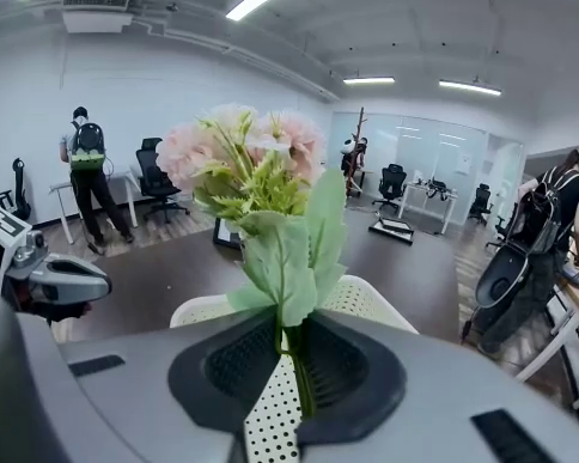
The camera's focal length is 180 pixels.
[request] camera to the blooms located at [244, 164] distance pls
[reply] 0.097 meters
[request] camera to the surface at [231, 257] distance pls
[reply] 0.519 meters
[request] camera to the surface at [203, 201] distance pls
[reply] 0.103 meters
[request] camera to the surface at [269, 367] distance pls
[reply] 0.092 meters
